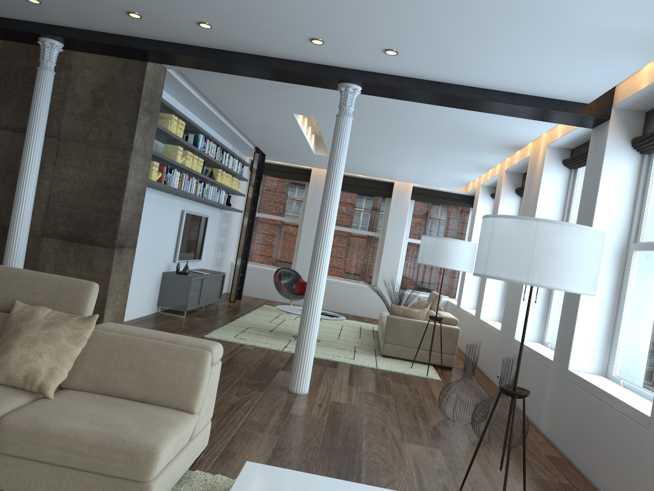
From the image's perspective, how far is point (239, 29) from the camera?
459 cm

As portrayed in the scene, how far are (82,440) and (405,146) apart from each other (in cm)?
648

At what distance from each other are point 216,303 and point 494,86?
700 centimetres

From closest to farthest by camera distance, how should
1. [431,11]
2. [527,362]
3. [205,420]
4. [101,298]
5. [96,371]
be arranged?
1. [96,371]
2. [205,420]
3. [431,11]
4. [101,298]
5. [527,362]

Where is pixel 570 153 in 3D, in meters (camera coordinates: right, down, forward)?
(2.88, -1.09, 6.72)

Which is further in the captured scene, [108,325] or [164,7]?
[164,7]

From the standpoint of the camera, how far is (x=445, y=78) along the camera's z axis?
4.93 m

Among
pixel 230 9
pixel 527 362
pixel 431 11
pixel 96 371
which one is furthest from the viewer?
pixel 527 362

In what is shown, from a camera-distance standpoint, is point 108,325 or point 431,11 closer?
point 108,325

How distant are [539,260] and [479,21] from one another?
168 cm

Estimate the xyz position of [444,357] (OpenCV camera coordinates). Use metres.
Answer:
(1.60, 1.51, 7.68)

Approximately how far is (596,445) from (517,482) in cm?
73

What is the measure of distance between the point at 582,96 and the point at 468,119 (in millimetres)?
1495

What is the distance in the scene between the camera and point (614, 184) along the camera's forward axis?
4.94m

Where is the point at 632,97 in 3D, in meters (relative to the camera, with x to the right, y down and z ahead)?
(2.49, -1.21, 4.62)

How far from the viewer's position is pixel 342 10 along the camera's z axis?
3896mm

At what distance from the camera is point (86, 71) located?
5726mm

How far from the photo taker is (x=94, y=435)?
100 inches

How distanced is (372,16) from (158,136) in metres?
3.85

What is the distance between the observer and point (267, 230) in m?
12.8

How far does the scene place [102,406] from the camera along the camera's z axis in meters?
2.89

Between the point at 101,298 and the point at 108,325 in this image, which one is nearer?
the point at 108,325

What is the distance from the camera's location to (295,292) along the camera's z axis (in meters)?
10.9
